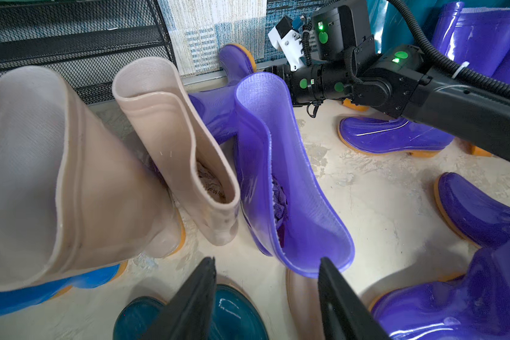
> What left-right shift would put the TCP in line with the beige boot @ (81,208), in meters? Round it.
left by 0.13 m
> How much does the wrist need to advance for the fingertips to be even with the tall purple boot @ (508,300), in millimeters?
84 mm
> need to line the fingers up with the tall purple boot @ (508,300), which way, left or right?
right
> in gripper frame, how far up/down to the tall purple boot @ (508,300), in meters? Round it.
down by 0.17 m
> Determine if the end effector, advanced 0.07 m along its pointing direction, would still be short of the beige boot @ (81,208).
nope
